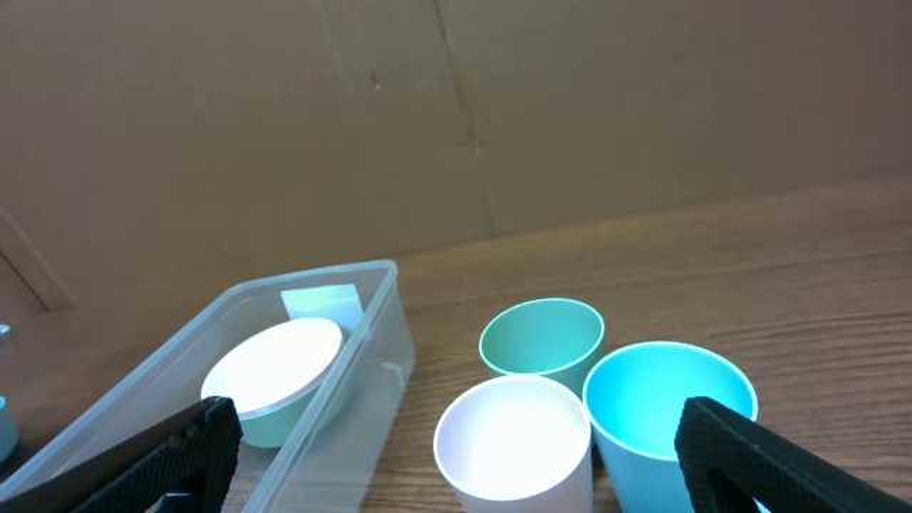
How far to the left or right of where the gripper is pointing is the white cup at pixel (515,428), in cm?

Right 3.2 cm.

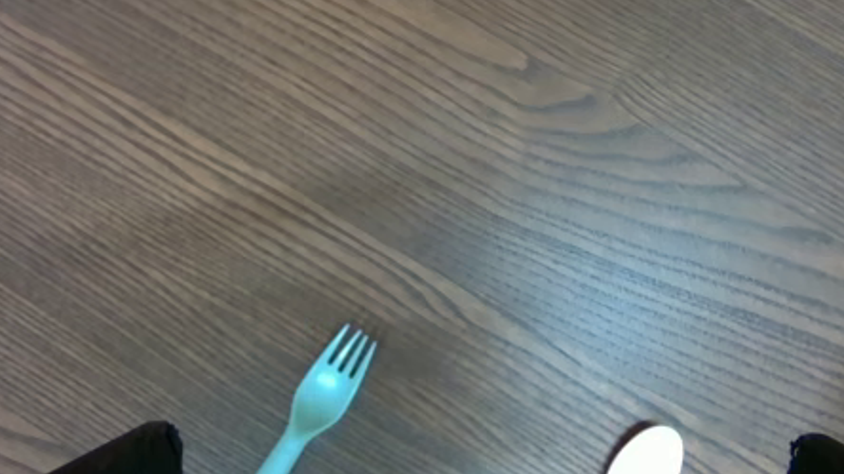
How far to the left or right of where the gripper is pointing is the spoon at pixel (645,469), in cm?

Right 7.8 cm.

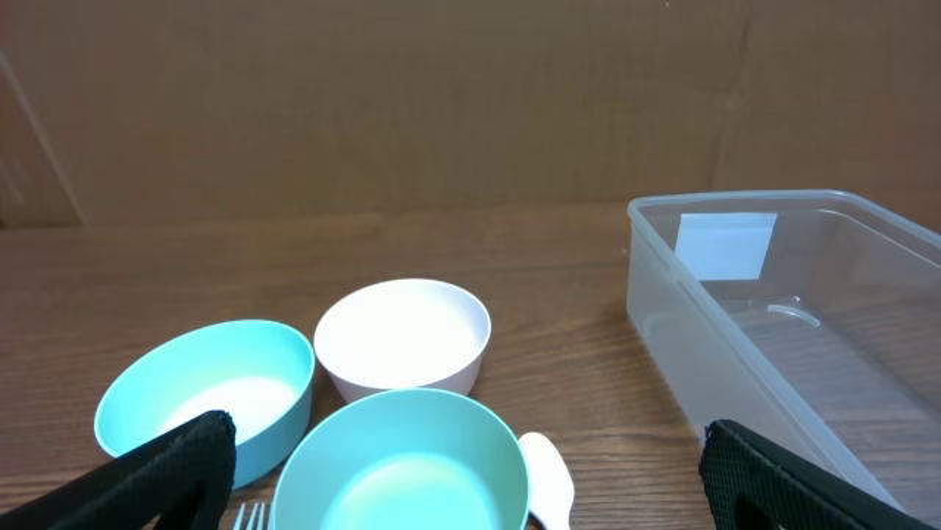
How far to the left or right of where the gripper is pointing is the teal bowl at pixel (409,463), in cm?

Left 3.6 cm.

